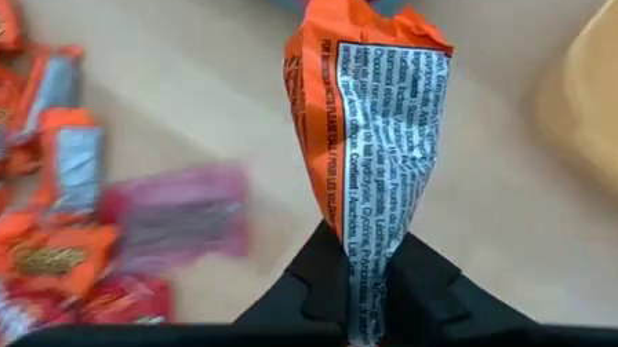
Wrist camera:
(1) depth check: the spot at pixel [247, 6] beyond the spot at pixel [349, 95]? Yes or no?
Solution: Yes.
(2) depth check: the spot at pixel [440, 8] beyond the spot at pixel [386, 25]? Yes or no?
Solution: Yes.
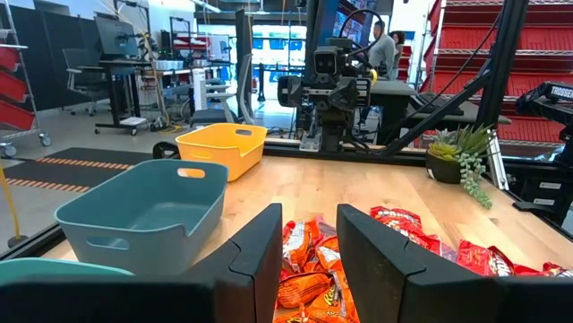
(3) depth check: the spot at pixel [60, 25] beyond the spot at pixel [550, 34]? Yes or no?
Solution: Yes.
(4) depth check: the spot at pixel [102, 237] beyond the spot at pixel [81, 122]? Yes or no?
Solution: No.
